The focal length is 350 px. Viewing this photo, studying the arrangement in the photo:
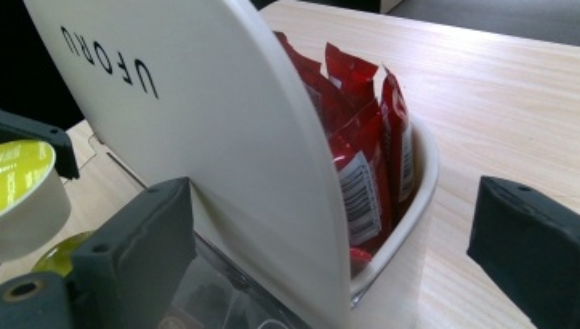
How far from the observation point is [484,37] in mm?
389

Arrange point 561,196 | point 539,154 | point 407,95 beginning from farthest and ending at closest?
point 407,95, point 539,154, point 561,196

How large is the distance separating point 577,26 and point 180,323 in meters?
1.813

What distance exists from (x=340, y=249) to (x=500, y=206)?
0.043 meters

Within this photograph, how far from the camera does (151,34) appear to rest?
7.3cm

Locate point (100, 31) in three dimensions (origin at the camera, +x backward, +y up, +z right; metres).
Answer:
(-0.093, 0.035, -0.050)

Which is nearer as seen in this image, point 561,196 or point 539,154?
point 561,196

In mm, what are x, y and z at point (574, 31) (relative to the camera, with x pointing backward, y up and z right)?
(-1340, 526, 1125)

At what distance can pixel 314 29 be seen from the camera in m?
0.497

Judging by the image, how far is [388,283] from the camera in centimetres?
10.5

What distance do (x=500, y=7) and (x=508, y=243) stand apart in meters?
1.939

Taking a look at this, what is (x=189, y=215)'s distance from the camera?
3.44 inches

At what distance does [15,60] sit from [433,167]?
2.943ft

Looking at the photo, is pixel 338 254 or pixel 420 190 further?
pixel 420 190

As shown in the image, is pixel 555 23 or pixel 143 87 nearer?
pixel 143 87

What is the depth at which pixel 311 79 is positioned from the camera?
128mm

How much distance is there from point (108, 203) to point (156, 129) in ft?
0.923

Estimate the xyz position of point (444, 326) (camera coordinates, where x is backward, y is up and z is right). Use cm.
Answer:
(-19.5, -9.4, 8.9)

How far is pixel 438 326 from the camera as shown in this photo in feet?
0.642

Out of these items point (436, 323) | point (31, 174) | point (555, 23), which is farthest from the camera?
point (555, 23)

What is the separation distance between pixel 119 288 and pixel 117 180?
33.5cm

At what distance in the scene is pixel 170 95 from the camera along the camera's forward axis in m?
0.082

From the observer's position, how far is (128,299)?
6.4cm
